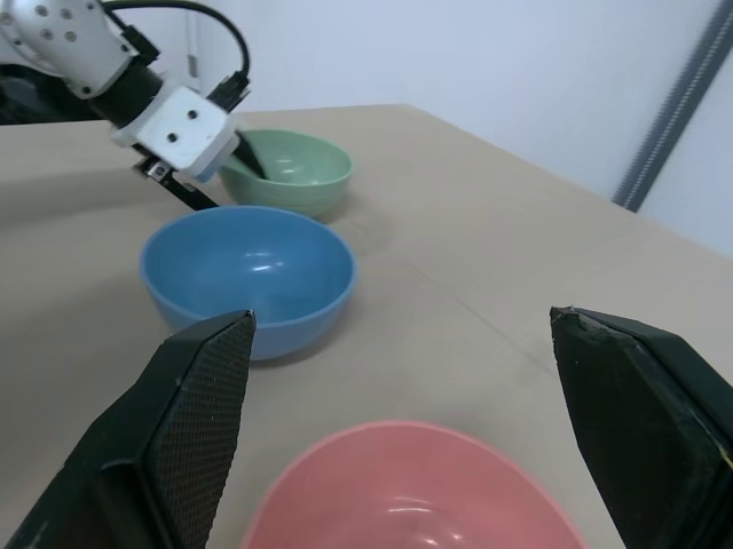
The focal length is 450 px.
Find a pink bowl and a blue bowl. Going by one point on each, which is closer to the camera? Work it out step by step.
Pink bowl: pixel (401, 491), depth ≈ 22.0 cm
Blue bowl: pixel (246, 275), depth ≈ 33.3 cm
Depths: 22.0 < 33.3
Closer: pink bowl
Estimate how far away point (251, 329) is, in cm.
9.9
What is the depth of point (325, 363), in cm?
29.7
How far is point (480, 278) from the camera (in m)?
0.424
